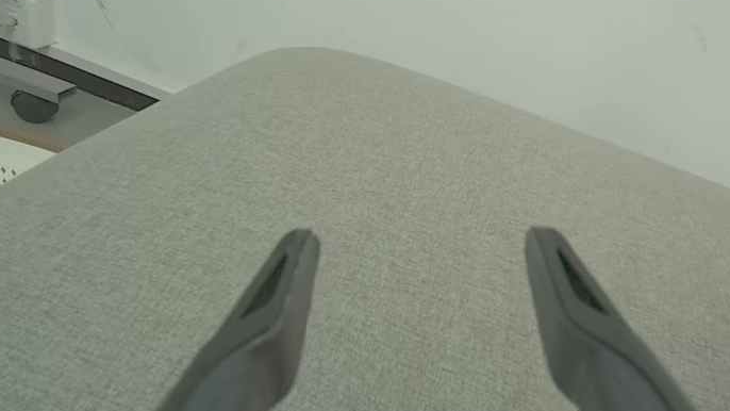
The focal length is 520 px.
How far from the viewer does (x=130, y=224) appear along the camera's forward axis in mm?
262

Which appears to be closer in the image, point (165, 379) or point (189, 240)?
point (165, 379)

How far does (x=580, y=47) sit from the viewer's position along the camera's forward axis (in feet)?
2.212

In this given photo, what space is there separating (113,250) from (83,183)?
5.9 cm

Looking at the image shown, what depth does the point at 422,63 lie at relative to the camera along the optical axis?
758mm

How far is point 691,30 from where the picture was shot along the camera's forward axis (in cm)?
61.8

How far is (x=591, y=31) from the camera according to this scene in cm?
65.9

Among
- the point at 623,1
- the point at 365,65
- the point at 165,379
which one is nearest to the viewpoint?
the point at 165,379

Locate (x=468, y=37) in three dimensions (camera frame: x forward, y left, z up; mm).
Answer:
(718, -144, 236)

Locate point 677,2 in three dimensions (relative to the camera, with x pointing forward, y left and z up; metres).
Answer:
(0.606, -0.386, 0.251)

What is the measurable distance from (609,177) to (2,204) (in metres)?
0.377

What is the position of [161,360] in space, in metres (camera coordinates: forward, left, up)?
(0.209, 0.077, -0.059)

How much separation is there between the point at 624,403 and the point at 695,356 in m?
0.221

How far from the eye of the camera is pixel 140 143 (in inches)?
12.69

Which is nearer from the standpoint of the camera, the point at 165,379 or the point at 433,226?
the point at 165,379

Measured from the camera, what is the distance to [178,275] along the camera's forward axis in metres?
0.240

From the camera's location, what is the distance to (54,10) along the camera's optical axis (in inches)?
37.07

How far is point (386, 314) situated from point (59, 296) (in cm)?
13.5

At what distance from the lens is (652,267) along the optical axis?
29.0cm

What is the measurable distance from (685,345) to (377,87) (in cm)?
29.3

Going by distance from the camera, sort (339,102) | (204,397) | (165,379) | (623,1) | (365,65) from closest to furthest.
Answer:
(204,397), (165,379), (339,102), (365,65), (623,1)

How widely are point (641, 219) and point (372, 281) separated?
0.638 ft

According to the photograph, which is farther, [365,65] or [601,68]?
[601,68]
